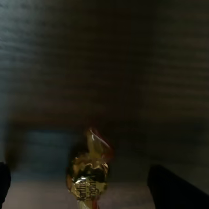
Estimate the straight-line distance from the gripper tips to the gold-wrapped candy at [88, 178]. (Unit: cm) 1.3cm from the fingertips.
